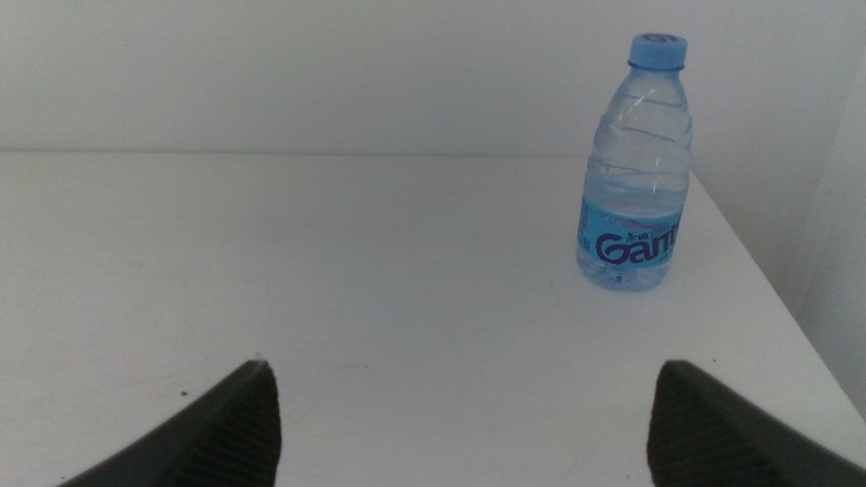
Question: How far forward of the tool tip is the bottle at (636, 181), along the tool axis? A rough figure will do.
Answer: 28 cm.

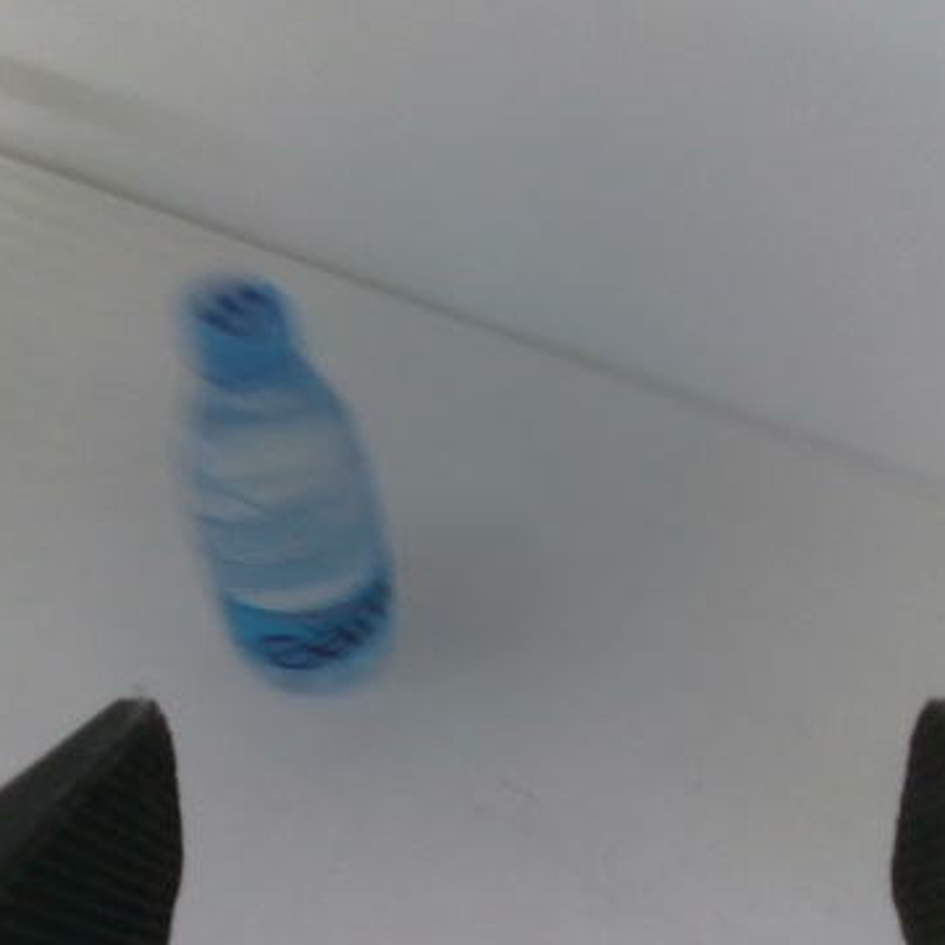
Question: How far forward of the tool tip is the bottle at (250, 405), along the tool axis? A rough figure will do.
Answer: 23 cm.

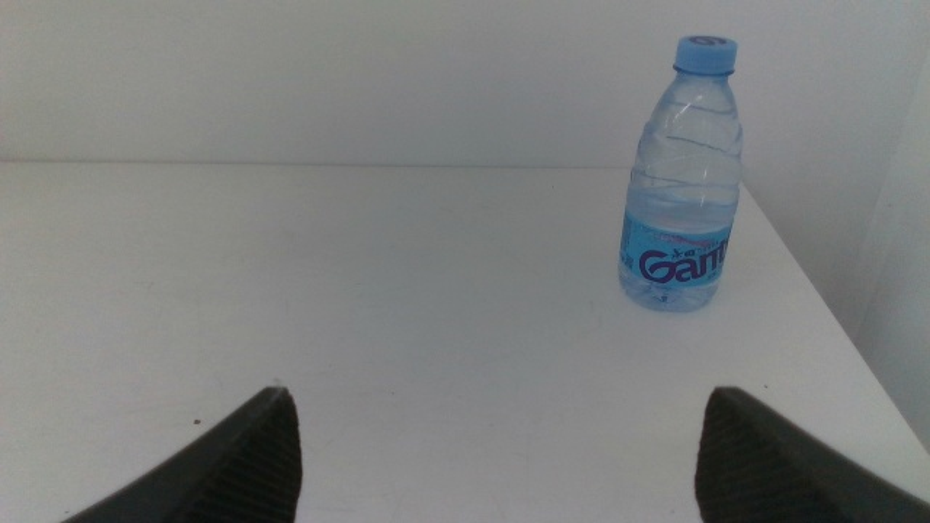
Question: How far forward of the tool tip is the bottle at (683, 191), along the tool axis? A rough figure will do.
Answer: 28 cm.

